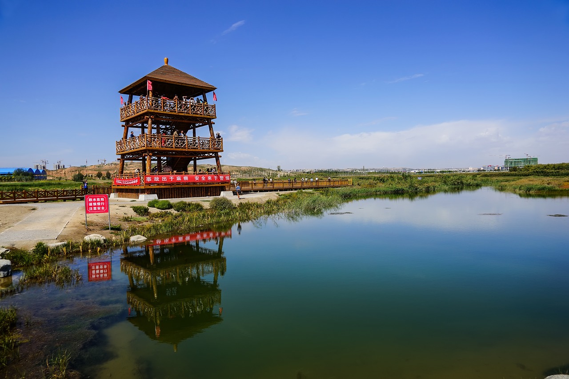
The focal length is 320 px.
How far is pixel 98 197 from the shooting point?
682 inches

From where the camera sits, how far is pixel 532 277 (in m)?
11.5

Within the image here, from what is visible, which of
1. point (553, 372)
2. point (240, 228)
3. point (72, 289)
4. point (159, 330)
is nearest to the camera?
point (553, 372)

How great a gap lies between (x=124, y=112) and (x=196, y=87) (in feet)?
24.6

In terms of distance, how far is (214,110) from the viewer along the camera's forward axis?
104 ft

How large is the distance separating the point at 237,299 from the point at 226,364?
3.52 metres

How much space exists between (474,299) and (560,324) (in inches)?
79.5

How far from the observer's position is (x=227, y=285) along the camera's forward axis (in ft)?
37.6

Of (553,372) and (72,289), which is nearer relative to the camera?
(553,372)

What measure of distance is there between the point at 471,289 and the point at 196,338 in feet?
28.0

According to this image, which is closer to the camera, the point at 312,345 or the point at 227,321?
the point at 312,345

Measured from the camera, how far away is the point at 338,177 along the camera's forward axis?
208 feet

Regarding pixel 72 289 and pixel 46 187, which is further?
pixel 46 187

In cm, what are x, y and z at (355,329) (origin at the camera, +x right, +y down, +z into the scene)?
(174, 345, 799)

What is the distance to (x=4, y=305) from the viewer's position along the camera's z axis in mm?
8859

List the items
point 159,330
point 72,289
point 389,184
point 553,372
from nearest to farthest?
point 553,372, point 159,330, point 72,289, point 389,184

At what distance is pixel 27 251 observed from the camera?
12891 millimetres

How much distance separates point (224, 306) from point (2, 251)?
9.37 metres

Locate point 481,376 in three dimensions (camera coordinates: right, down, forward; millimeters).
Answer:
(3683, 3504, 6082)

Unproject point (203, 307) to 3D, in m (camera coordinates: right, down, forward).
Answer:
(-2.39, 3.50, 9.62)

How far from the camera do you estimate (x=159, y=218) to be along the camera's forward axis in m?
21.7

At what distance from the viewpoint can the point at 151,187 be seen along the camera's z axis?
90.6 ft

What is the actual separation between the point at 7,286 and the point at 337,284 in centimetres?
1058
